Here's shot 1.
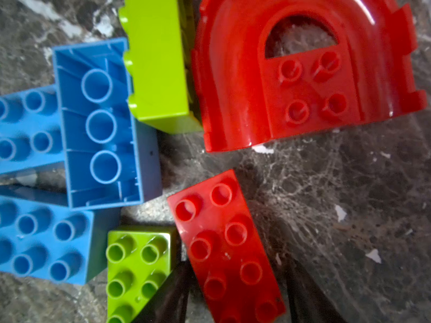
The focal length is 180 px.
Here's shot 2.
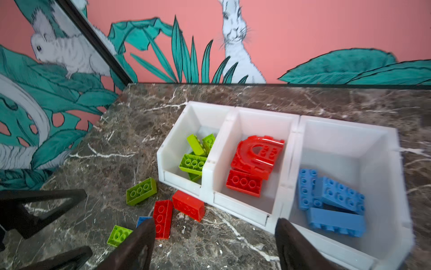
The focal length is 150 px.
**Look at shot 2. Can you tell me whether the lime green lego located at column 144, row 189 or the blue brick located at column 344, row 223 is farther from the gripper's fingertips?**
lime green lego

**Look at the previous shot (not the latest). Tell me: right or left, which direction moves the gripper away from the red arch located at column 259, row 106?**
left

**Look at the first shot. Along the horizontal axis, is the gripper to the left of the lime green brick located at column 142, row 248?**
no

